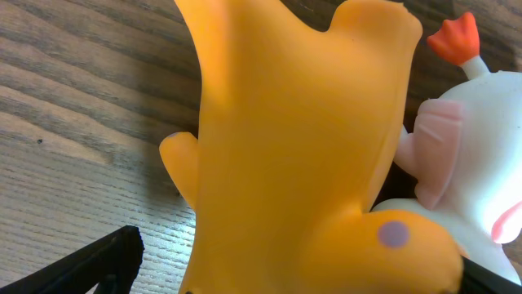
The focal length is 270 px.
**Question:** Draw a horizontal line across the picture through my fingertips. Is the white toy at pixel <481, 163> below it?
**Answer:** no

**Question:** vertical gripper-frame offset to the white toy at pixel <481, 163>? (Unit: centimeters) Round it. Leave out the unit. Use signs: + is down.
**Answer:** -3

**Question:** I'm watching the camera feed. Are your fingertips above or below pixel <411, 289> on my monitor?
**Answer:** above

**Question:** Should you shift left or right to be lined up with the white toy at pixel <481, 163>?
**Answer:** right

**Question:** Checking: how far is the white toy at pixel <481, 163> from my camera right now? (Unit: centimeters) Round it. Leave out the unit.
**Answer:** 9

